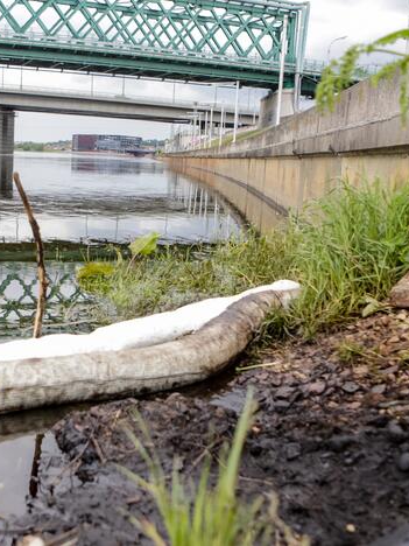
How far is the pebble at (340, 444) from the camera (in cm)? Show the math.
Edge pixels: (327, 443), (355, 442)
Physical size ≈ 11.8 cm
Apparent size = √((355 - 327)² + (443 - 442)²) = 28 px
Focal length ≈ 650 px
Depth = focal length × physical size / apparent size = 650 × 11.8 / 28 = 273.9 cm
